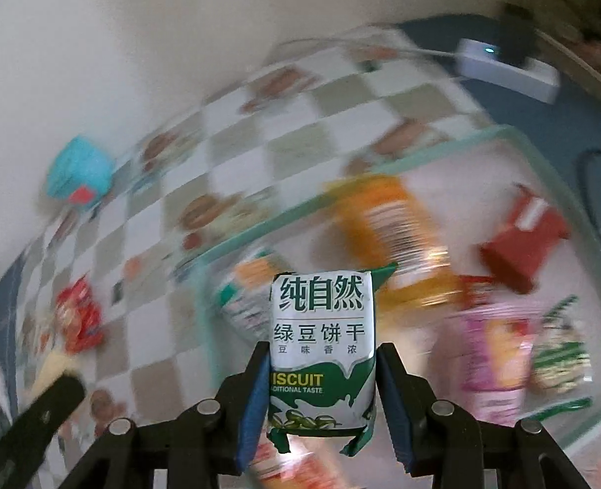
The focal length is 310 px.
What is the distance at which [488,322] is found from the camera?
136 mm

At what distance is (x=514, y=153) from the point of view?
205 millimetres

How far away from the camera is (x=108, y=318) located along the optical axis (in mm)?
289

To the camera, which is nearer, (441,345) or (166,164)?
(441,345)

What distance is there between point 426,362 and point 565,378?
0.326ft

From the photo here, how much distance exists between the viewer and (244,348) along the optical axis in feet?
0.729

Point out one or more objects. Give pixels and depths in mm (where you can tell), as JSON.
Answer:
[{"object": "orange bag", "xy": [381, 217], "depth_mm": 175}, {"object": "biscuit packet", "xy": [323, 346], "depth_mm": 104}, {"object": "clear bin", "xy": [599, 300]}, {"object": "red box", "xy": [525, 242], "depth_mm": 162}, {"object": "pink pouch", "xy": [495, 351], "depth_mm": 127}]

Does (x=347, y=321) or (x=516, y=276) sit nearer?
(x=347, y=321)

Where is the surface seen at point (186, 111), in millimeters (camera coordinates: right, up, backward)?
(-168, 195, -394)

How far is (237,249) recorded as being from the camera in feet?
0.792

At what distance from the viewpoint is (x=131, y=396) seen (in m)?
0.241

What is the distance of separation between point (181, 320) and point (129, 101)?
12.87 inches

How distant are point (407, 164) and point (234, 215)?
160 millimetres

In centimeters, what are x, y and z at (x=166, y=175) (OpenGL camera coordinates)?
(-16.8, 8.7, -34.9)

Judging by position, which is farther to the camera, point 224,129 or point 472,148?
point 224,129

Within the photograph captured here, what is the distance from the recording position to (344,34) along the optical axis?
359 millimetres

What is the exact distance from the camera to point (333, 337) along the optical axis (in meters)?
0.104

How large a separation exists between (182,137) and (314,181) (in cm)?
22.0
